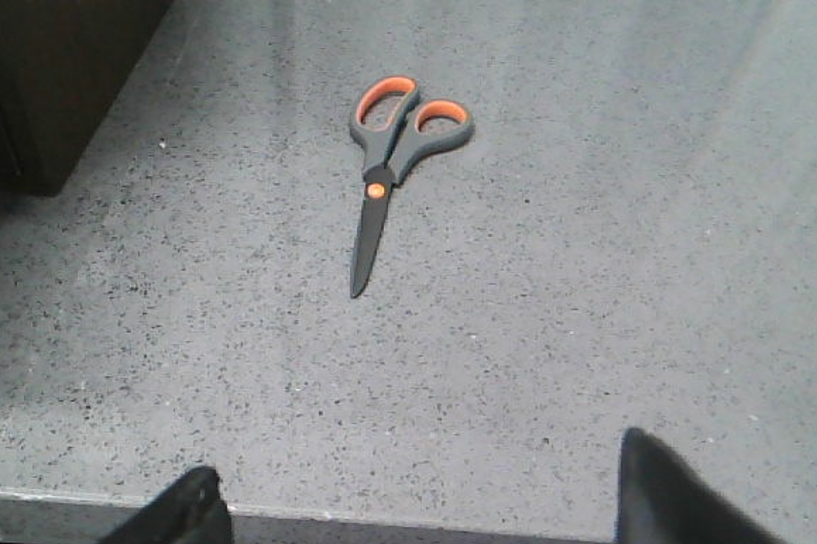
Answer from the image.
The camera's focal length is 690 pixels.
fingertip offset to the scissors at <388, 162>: Left: 22 mm, then up: 13 mm, then forward: 333 mm.
